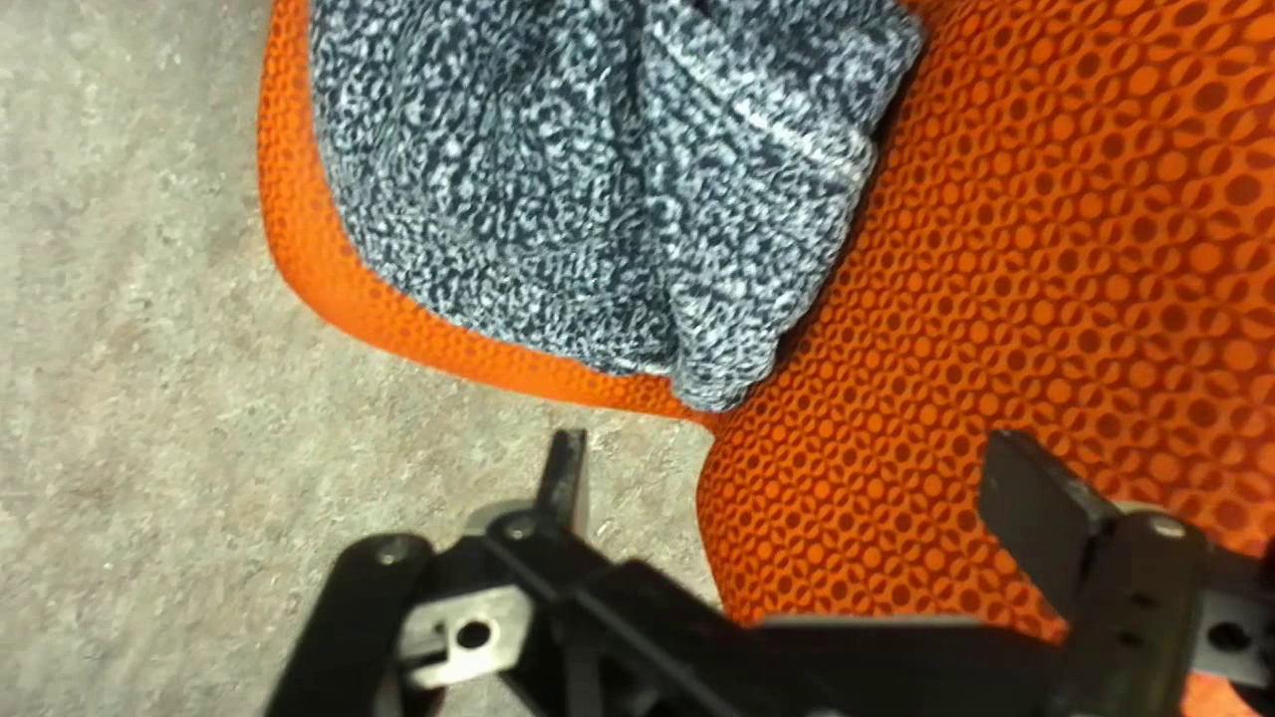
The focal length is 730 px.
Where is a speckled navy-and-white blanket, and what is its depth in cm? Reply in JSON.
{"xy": [598, 178], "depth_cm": 46.2}
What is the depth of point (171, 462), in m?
1.365
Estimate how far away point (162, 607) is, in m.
1.532
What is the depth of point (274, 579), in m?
1.531
